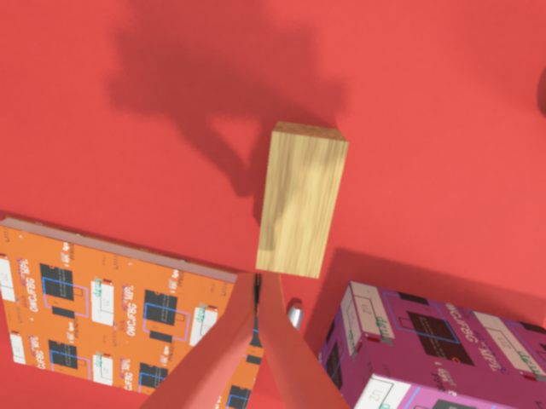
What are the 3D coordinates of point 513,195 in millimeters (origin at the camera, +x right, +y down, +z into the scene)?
(149, -6, 180)

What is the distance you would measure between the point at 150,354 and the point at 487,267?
0.270 meters

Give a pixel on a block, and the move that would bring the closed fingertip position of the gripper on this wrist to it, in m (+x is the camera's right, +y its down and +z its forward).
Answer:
(299, 197), offset (0.021, -0.043, 0.009)

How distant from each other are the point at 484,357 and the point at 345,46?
19.7 centimetres

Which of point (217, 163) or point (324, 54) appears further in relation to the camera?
point (217, 163)

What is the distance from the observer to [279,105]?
17.2 cm

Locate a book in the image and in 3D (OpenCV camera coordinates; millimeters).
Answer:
(112, 308), at (-127, 83, 229)

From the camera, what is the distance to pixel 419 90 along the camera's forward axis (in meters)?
0.162

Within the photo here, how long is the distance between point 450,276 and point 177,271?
195mm

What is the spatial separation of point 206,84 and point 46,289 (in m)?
0.203

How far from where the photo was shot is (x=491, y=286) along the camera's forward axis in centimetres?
20.6

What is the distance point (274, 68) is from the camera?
0.540ft

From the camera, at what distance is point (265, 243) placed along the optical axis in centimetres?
16.2

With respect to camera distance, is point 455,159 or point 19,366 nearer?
point 455,159

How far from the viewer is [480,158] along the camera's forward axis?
17.3 cm

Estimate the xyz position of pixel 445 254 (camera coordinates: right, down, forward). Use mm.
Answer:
(119, 34, 200)

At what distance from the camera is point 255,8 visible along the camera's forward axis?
0.506 feet

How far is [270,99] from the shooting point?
17.1cm

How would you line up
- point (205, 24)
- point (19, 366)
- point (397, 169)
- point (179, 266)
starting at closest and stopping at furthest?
point (205, 24) < point (397, 169) < point (179, 266) < point (19, 366)
